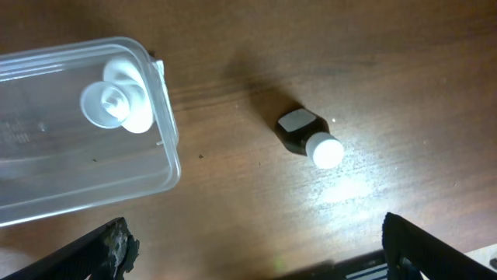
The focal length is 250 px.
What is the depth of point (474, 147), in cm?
38.0
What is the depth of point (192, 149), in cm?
32.4
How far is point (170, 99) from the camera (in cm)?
30.1
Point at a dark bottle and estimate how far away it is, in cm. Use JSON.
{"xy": [300, 128], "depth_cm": 26.5}
